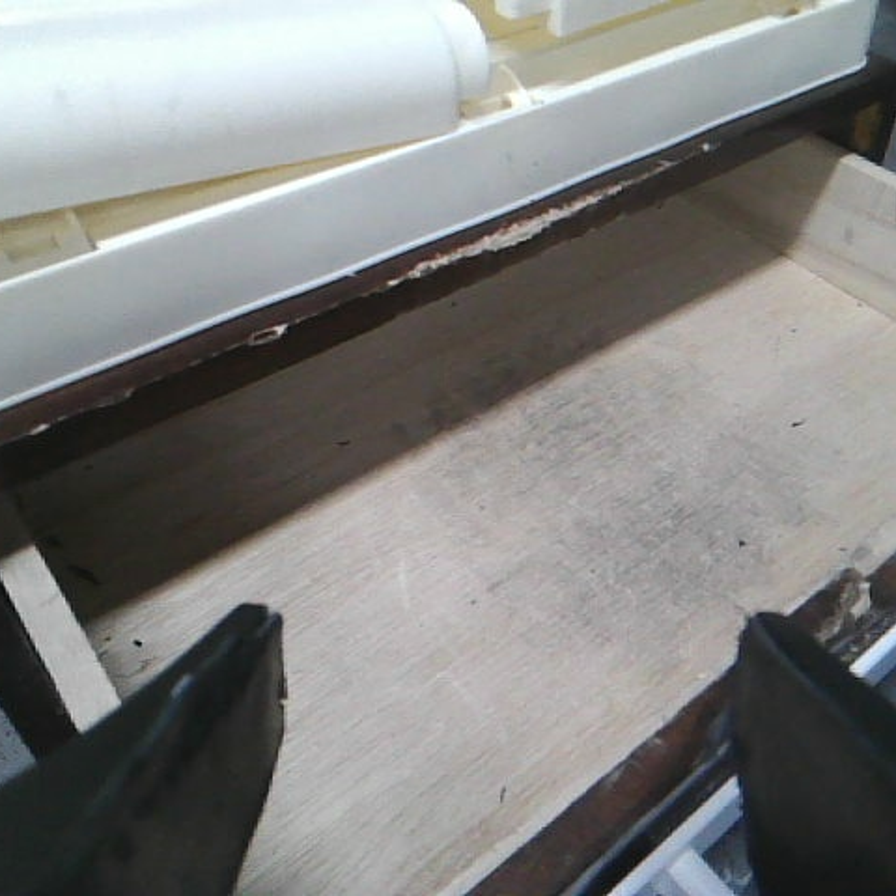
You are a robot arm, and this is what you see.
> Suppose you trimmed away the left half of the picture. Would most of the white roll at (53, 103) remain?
No.
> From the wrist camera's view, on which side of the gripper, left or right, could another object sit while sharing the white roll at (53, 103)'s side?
Left.
